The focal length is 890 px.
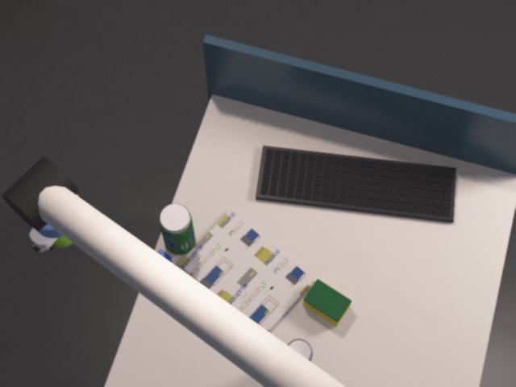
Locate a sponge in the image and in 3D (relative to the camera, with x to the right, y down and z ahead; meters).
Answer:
(326, 302), at (0.142, 0.224, 1.825)

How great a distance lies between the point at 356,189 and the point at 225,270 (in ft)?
1.12

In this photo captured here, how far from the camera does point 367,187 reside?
6.408ft

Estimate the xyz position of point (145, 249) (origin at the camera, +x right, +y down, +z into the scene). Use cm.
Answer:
(-15.4, 7.7, 121.3)

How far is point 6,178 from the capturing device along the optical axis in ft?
9.78

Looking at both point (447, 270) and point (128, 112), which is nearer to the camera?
point (447, 270)

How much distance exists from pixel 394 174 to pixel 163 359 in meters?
0.64

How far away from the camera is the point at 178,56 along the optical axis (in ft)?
10.41

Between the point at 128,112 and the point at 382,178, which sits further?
the point at 128,112

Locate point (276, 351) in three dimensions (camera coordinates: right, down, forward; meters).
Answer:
(0.022, 0.193, 1.085)

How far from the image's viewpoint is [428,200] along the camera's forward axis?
194.1 cm

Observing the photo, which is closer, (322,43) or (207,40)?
(207,40)

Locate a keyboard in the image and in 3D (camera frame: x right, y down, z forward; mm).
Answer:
[357, 184], at (219, -20, 1956)

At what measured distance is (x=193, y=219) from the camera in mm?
1940

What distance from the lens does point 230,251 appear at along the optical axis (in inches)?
74.84

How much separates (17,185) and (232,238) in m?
0.69

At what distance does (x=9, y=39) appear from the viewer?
3201mm

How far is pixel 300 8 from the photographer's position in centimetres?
325.7

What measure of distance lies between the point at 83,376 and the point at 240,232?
3.450 feet
